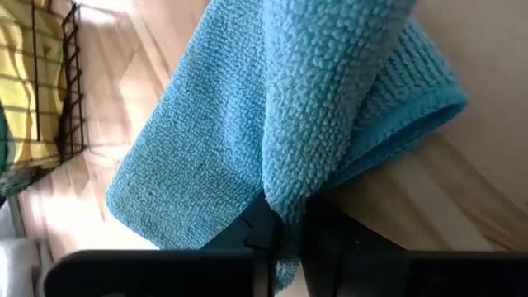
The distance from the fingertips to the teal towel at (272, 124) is 1.6 inches.
